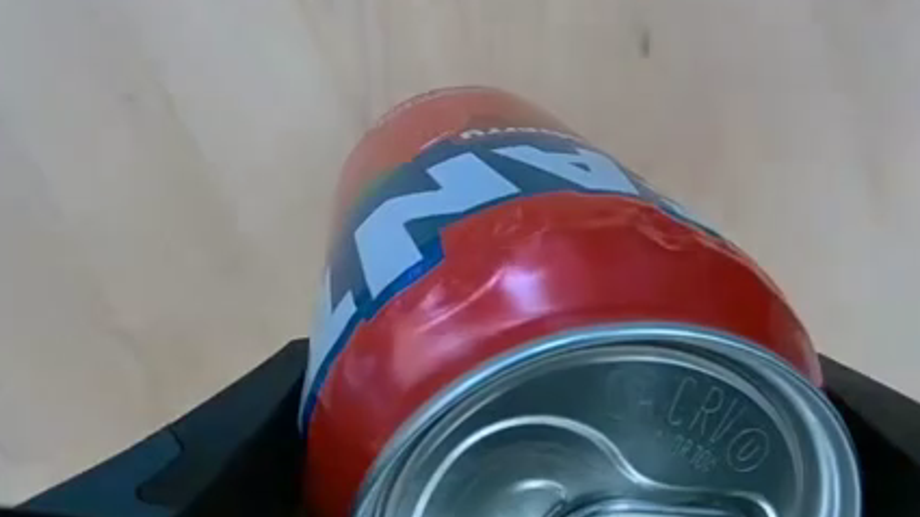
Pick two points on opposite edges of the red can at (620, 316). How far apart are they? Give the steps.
Actual size ≈ 5.4 cm
Edge pixels: (313, 335), (789, 307)
Size in pixels = √((789 - 313)² + (335 - 307)²) = 477 px
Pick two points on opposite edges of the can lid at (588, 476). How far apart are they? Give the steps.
Actual size ≈ 5.0 cm
Edge pixels: (371, 476), (856, 476)
Size in pixels = 856 - 371 = 485 px
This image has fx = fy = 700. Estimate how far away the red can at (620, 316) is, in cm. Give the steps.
Depth = focal length × actual size / size in pixels = 700 × 5.4 / 477 = 7.9 cm
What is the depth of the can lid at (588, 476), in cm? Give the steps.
Depth = focal length × actual size / size in pixels = 700 × 5.0 / 485 = 7.2 cm
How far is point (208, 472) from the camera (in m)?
0.068
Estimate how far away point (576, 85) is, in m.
0.214
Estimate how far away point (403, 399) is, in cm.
6.8
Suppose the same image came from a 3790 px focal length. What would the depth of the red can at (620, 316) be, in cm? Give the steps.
Depth = focal length × actual size / size in pixels = 3790 × 5.4 / 477 = 42.9 cm
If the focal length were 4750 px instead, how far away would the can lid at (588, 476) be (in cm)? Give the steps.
Depth = focal length × actual size / size in pixels = 4750 × 5.0 / 485 = 49.0 cm
